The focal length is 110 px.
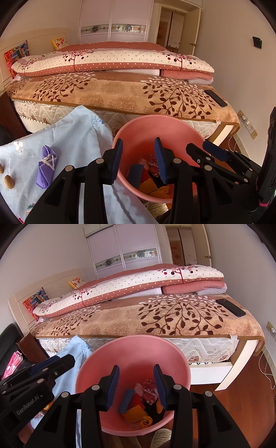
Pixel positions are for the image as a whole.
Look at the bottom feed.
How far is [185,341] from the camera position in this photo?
0.341 meters

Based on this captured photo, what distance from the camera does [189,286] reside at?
430 millimetres

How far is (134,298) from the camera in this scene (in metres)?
0.530

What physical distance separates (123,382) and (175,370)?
0.594 ft

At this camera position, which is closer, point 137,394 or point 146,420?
point 146,420

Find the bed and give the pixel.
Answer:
[155, 320]

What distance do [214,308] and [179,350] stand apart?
1.009 ft

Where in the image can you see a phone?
[230,307]

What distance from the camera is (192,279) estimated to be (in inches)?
15.47

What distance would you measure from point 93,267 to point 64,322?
100.53 inches

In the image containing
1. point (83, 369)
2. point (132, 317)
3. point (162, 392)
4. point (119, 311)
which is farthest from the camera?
point (119, 311)

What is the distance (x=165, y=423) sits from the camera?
10.3 cm

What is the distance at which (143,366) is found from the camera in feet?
1.018

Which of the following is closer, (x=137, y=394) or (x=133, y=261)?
(x=137, y=394)

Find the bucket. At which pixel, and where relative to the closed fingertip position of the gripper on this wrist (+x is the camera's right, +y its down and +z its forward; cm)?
[134,349], offset (-0.8, -1.4, 15.2)

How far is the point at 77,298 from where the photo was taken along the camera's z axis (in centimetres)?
61.7

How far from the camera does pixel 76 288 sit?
1.547 metres

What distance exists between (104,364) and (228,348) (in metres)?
0.455

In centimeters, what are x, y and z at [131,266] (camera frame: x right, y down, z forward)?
(-12.8, -175.6, 204.4)

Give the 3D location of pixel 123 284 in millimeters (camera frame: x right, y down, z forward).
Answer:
(-71, -295, 496)
